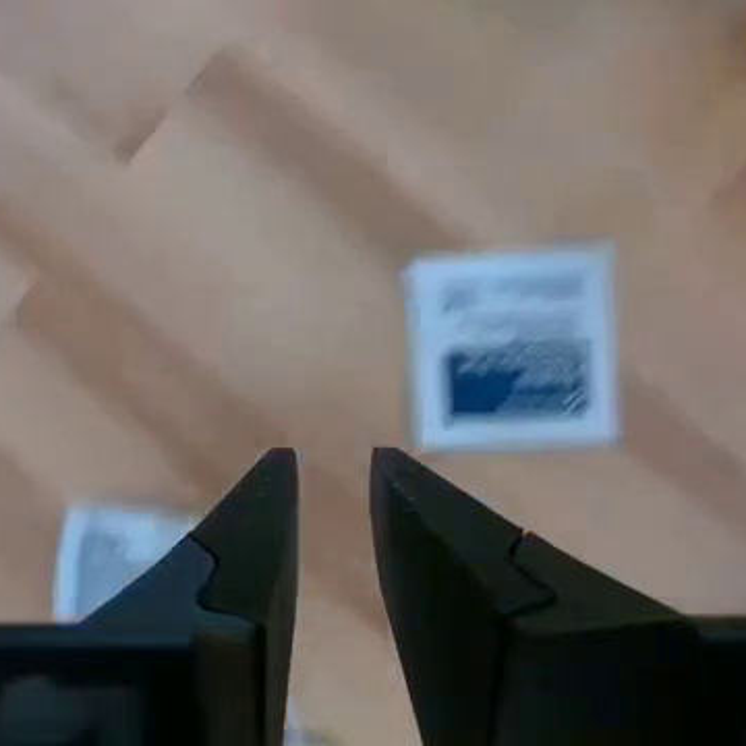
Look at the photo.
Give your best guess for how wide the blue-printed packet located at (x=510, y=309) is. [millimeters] about 52 millimeters
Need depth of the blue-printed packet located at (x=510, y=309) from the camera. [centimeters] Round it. about 18 centimeters
